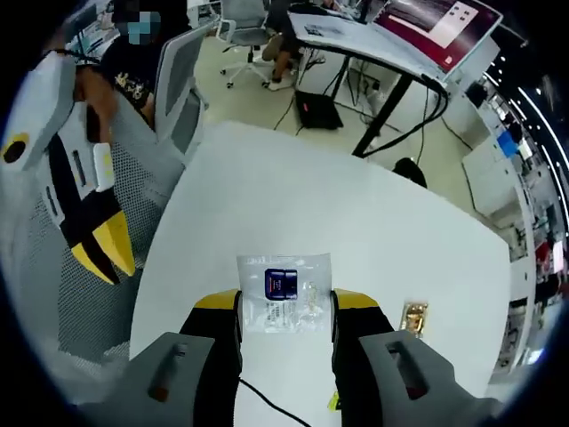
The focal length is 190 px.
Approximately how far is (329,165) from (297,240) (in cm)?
13.4

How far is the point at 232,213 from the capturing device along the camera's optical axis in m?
0.245

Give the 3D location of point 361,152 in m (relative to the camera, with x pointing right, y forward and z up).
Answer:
(0.289, 0.663, 0.222)

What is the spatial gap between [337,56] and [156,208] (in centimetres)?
156.8

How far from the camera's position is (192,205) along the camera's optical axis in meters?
0.238

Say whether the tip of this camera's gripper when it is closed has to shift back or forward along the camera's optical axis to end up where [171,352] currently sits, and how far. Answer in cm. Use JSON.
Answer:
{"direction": "back", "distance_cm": 8.4}

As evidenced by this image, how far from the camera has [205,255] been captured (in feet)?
0.716

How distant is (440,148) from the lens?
1778 mm

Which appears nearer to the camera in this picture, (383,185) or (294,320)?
(294,320)

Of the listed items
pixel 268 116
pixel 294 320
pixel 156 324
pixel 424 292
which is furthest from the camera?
pixel 268 116

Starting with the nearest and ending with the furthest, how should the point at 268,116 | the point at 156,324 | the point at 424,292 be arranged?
the point at 156,324, the point at 424,292, the point at 268,116

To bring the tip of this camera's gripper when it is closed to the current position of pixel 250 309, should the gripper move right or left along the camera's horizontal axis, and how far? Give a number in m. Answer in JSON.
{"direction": "left", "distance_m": 0.037}

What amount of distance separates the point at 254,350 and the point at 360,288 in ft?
0.543

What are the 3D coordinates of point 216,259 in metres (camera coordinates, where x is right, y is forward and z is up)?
(-0.088, 0.220, -0.062)

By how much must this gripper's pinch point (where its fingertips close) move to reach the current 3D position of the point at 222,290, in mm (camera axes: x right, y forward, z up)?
(-89, 79, -43)

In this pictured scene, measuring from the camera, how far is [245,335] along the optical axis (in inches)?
7.44

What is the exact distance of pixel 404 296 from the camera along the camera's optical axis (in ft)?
0.782

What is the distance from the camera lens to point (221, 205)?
0.808 ft

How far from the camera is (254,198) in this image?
0.258 m

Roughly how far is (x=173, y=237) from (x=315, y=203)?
204 millimetres

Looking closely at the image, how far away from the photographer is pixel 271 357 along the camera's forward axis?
183 millimetres

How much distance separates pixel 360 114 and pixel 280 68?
871mm

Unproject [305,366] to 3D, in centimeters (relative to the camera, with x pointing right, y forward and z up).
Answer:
(2.5, 18.3, -20.4)

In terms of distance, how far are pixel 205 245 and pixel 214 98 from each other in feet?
5.264

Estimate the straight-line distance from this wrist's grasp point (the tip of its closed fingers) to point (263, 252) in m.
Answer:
0.113

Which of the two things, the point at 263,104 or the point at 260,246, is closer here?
the point at 260,246

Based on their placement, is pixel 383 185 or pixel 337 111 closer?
pixel 383 185
